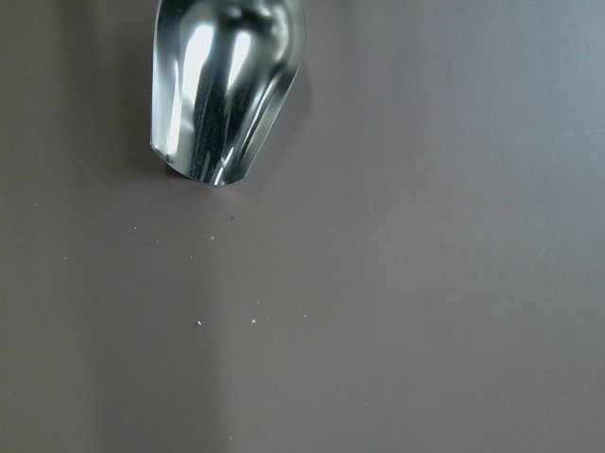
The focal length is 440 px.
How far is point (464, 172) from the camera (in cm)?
32.1
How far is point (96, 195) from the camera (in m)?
0.31
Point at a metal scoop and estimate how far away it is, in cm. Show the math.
Position in the image: (228, 56)
Endpoints: (152, 89), (287, 93)
Span in the image = sqrt((287 - 152)**2 + (93 - 89)**2) = 135 px
Actual span ~ 8.9 cm
Distance from the camera = focal length * actual span / span in the image = 440 * 8.9 / 135 = 29.0 cm
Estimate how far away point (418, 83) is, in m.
0.32
